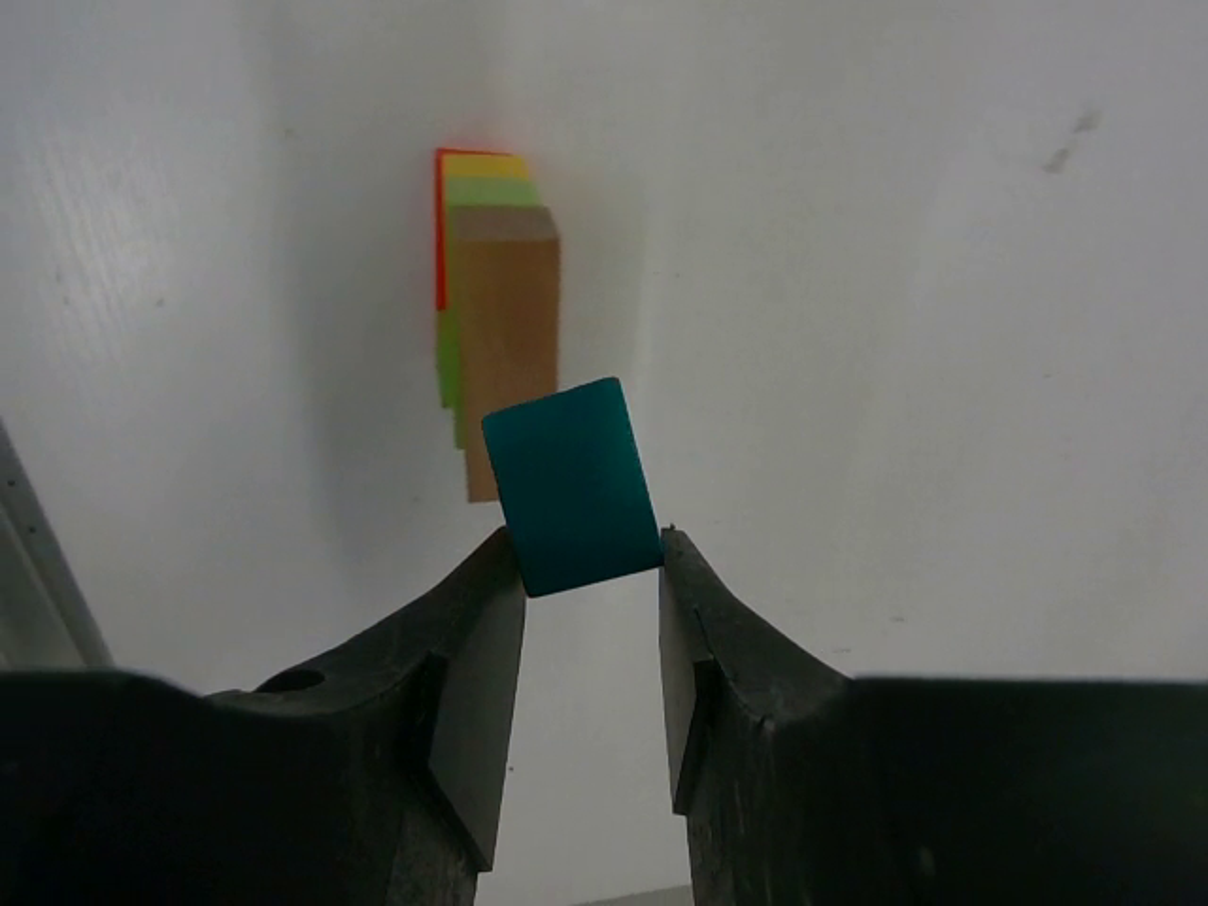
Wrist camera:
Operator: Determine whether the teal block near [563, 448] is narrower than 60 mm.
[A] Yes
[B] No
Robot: A
